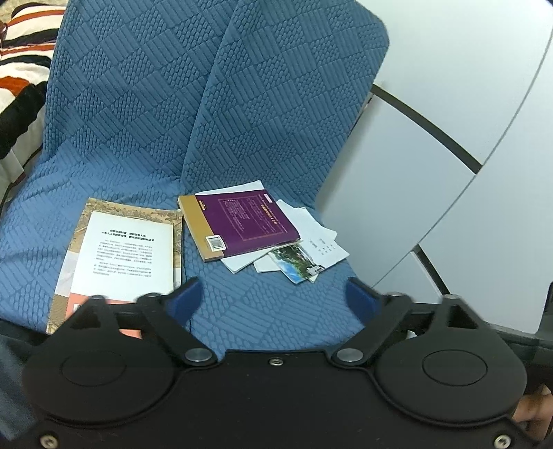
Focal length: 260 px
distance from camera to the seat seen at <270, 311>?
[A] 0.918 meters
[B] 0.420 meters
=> B
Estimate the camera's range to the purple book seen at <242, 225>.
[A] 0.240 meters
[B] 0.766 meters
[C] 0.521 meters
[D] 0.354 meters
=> C
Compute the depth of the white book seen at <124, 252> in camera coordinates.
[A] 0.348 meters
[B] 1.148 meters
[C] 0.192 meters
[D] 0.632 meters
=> A
